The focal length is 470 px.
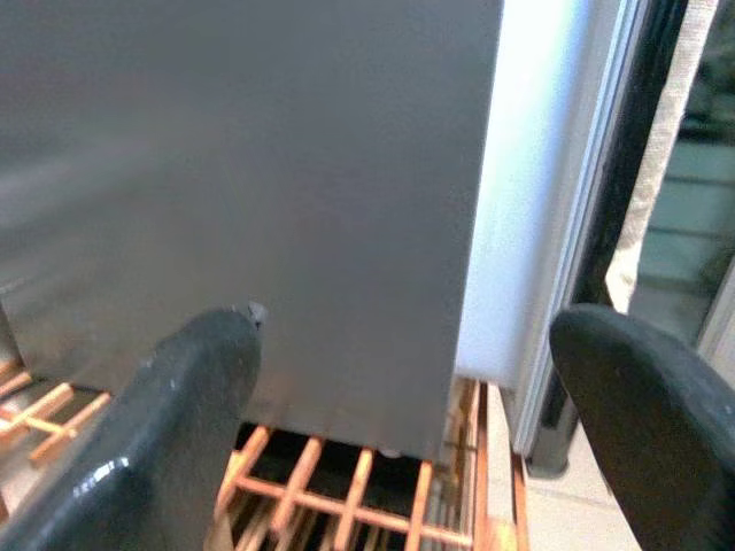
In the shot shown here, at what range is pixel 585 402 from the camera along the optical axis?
9.0 cm

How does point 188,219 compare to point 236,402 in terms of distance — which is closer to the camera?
point 236,402

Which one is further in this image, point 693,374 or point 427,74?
point 427,74

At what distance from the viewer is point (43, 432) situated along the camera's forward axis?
39.5cm

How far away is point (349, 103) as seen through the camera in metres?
0.259

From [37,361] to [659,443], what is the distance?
1.588 feet

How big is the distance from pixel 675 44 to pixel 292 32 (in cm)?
18.4

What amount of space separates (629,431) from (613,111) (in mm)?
202

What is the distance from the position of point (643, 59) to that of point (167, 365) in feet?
0.792

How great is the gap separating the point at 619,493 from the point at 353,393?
28.8cm

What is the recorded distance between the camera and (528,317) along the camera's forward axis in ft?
0.992

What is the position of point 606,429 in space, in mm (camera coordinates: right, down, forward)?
(42, 27, 83)

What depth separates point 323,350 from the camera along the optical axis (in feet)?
1.123

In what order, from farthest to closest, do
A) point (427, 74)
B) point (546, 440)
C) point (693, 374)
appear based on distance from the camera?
1. point (546, 440)
2. point (427, 74)
3. point (693, 374)

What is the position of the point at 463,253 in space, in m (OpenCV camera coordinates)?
(0.058, -0.017, 0.288)

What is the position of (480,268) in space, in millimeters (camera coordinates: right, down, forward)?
(72, -8, 304)

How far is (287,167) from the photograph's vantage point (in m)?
0.283

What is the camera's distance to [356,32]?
24.2 centimetres

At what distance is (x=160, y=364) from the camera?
70mm

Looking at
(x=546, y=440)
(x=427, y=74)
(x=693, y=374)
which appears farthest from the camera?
(x=546, y=440)

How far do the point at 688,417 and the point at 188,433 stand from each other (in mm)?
69

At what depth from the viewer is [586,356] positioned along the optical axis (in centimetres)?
9.0

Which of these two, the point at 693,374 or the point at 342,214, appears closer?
the point at 693,374
